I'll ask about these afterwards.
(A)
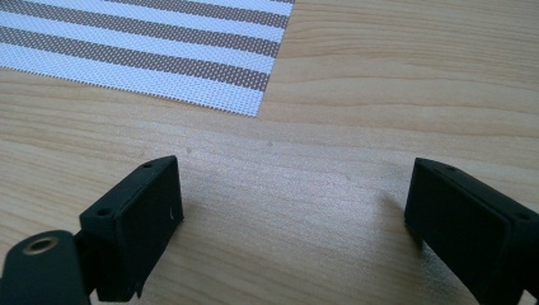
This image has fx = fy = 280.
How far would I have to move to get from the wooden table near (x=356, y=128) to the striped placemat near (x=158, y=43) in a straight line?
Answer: approx. 11.0 centimetres
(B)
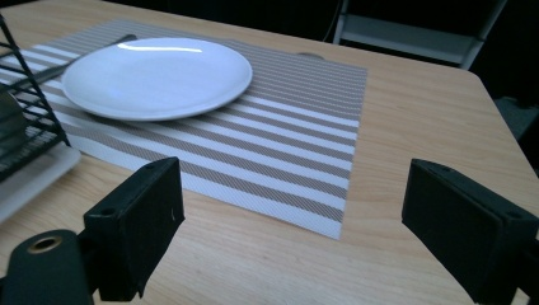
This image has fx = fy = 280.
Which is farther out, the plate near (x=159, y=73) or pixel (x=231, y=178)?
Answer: the plate near (x=159, y=73)
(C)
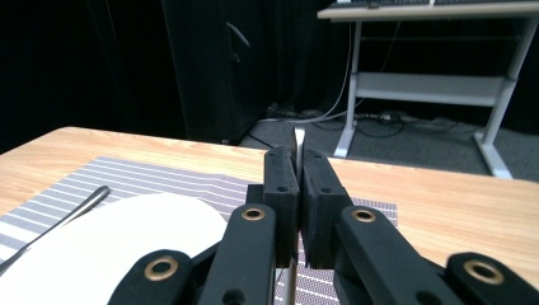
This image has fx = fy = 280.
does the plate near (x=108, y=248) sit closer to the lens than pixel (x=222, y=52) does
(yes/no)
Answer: yes
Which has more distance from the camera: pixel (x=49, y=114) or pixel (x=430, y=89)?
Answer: pixel (x=430, y=89)
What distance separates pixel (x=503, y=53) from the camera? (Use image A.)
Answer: approx. 14.3 centimetres
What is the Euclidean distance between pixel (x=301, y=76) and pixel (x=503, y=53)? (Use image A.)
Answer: approx. 10.8 centimetres
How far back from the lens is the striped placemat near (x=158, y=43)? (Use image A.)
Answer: approx. 14.4 centimetres
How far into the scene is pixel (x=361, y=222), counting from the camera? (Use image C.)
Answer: approx. 6.8 centimetres
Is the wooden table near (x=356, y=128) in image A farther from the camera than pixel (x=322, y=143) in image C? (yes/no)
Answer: no
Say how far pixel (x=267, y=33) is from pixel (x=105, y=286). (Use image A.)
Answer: approx. 13.3 centimetres
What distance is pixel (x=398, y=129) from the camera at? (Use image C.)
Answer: approx. 170.7 centimetres
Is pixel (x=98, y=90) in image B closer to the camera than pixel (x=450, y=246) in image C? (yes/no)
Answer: no
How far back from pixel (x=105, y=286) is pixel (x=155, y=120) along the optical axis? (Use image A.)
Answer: approx. 6.1 centimetres
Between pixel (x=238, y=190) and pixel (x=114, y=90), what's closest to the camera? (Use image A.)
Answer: pixel (x=238, y=190)
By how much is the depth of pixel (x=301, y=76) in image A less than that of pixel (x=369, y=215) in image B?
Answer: 7.0 centimetres
